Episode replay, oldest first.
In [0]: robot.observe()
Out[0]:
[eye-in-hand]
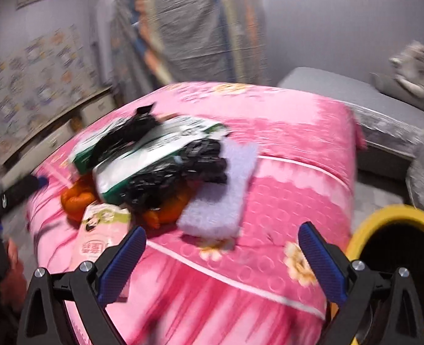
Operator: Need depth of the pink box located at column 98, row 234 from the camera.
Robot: 16 centimeters
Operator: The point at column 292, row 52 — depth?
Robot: 147 centimeters
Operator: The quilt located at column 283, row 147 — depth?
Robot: 29 centimeters
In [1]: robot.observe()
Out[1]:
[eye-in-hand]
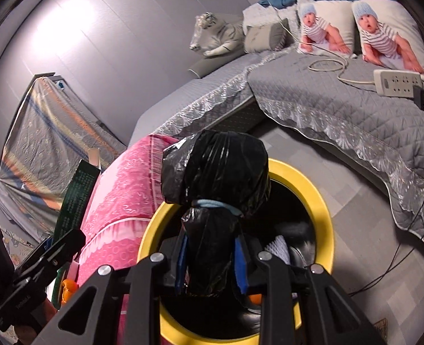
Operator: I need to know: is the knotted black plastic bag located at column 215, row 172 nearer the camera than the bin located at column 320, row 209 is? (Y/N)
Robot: Y
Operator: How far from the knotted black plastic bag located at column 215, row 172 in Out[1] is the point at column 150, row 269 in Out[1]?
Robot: 6 centimeters
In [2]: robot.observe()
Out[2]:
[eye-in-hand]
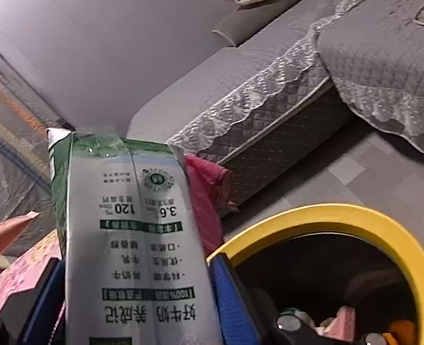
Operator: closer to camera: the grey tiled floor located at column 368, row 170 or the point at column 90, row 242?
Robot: the point at column 90, row 242
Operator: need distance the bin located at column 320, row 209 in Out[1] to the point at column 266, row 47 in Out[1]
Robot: 141 centimeters
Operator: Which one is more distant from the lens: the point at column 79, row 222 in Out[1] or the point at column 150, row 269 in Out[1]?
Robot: the point at column 79, row 222 in Out[1]
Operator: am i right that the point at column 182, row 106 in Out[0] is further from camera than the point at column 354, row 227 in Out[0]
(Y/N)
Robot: N
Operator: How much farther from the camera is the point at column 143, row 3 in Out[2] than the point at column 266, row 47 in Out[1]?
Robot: 67 centimeters
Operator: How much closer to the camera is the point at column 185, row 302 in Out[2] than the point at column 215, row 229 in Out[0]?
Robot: 7 centimeters
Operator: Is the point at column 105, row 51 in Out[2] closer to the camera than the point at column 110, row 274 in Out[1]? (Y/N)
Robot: N
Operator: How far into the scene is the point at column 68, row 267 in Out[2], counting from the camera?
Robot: 9 centimeters
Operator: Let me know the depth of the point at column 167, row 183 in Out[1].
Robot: 11 centimeters
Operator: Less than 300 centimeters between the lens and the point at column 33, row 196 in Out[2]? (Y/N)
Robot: Y
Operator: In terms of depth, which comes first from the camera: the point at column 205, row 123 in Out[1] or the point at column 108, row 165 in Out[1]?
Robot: the point at column 205, row 123 in Out[1]
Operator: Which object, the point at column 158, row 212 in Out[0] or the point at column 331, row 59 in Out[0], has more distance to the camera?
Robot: the point at column 331, row 59 in Out[0]
